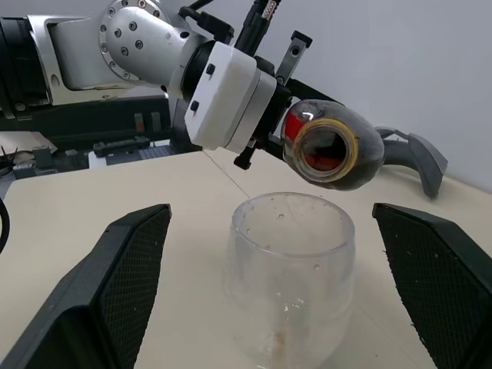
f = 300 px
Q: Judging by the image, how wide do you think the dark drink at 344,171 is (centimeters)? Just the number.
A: 4.1
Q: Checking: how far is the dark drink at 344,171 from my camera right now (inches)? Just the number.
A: 5.6
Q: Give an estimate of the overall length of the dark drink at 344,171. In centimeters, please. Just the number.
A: 5.8
